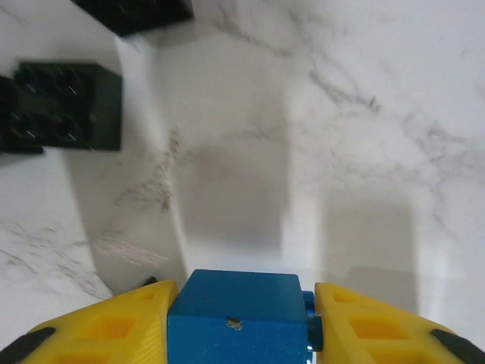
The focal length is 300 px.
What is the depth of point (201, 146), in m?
0.121
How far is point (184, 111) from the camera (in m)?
0.120
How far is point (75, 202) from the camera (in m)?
0.130
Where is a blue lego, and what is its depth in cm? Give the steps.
Pixel: (229, 318)
Edges: (167, 316), (306, 316)
Size in the image = 306 − 167 = 139 px
Physical size ≈ 3.8 cm
Distance = focal length × physical size / size in the image = 300 × 3.8 / 139 = 8.2 cm
